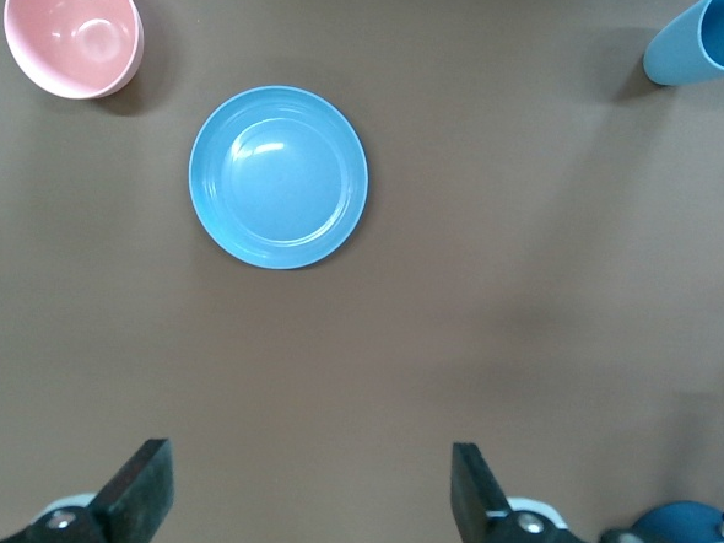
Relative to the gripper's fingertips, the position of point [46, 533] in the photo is lower.
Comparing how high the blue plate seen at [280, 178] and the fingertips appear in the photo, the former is higher.
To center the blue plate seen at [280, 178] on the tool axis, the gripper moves 6.2 cm left and 13.1 cm up.
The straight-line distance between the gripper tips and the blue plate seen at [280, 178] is 42.2 cm.
